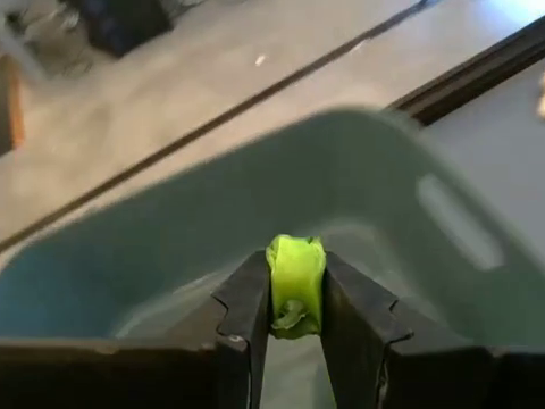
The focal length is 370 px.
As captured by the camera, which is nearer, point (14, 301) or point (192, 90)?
point (14, 301)

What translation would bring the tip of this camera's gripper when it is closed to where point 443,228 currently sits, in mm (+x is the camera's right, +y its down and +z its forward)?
(70, -9, 55)

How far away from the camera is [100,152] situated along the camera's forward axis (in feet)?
5.78

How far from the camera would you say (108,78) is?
2187 mm

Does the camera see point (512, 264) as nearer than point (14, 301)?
Yes

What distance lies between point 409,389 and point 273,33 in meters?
2.17

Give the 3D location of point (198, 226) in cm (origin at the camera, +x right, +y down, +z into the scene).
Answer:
(-4.1, 1.2, 19.9)

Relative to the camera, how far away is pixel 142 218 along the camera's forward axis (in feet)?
0.60

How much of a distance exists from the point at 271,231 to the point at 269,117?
4.687ft

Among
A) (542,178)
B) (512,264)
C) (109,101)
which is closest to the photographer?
(512,264)

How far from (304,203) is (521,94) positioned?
180mm

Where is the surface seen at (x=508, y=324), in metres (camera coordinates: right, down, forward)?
(0.091, 0.046, 0.143)

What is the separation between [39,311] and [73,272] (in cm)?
2.4

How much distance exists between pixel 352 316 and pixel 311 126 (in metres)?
0.13

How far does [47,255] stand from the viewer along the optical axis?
174 mm

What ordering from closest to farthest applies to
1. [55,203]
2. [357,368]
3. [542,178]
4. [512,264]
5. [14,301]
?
[357,368] → [512,264] → [14,301] → [542,178] → [55,203]

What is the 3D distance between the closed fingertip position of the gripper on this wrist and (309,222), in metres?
0.12

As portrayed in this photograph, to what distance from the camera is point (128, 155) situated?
1.69 metres

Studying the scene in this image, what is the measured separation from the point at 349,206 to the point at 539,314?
0.369ft

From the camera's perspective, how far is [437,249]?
6.85 inches

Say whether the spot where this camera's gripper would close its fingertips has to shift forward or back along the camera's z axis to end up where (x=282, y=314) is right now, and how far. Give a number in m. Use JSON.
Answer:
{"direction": "back", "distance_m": 0.019}

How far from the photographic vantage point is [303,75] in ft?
5.60

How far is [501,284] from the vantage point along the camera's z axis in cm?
14.1

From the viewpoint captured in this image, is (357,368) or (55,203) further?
(55,203)

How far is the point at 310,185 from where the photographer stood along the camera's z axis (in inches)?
8.20

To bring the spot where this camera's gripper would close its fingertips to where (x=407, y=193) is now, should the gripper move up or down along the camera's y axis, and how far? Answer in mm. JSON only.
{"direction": "up", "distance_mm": 25}

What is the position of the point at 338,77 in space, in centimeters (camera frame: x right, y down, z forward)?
(29.1, -55.9, 163.7)
